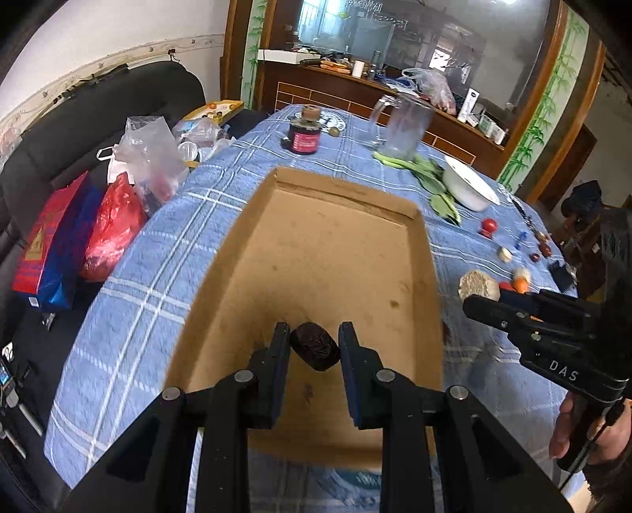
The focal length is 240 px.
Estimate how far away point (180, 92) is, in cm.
79.1
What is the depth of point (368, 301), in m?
0.240
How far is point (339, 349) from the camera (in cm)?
10.7
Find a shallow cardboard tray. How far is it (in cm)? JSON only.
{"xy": [328, 251], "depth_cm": 27.0}
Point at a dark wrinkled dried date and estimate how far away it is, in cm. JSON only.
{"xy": [310, 341], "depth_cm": 10.9}
